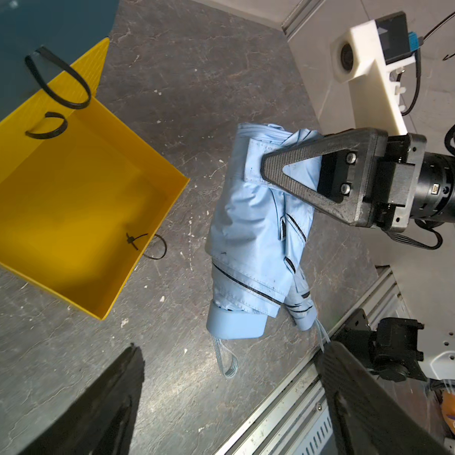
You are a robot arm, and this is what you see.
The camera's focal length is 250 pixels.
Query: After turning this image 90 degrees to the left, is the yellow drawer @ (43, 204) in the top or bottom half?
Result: bottom
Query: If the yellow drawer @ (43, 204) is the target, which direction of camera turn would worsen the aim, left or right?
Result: right
